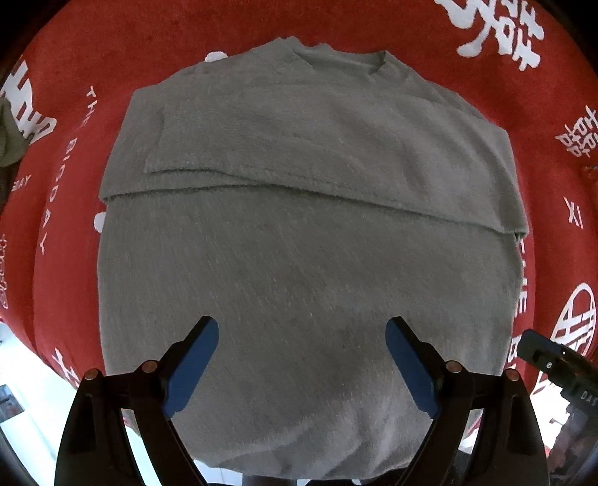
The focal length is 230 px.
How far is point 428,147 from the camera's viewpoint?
0.545ft

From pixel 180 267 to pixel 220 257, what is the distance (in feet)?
0.11

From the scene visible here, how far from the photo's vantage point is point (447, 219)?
16.3 cm

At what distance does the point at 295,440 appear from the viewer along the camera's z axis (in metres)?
0.12

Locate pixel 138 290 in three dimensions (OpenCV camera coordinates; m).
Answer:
(-0.134, 0.030, 0.155)

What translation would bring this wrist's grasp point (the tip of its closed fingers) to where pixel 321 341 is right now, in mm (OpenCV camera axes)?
(14, 24, 18)

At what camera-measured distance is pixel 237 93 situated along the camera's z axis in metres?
0.17

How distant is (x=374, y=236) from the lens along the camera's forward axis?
0.534 ft

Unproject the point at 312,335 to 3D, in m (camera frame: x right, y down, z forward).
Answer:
(0.007, 0.054, 0.150)

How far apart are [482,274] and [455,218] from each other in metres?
0.06

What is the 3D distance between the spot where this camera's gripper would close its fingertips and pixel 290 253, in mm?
47

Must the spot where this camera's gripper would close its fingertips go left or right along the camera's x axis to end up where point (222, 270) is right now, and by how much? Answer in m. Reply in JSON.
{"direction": "left", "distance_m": 0.056}

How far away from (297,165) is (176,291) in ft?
0.43

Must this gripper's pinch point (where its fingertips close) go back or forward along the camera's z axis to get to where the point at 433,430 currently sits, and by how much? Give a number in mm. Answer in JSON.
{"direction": "back", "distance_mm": 88}

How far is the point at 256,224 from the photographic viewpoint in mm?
162

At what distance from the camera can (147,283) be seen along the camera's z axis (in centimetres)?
15.6

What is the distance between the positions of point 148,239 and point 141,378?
5.14 inches

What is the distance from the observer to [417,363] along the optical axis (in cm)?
7.5

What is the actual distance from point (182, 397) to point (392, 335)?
9.9 cm

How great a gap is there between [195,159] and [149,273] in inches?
3.86

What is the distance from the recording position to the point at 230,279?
0.16 m

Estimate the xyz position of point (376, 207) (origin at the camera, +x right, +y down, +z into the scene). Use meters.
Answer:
(0.056, -0.035, 0.165)
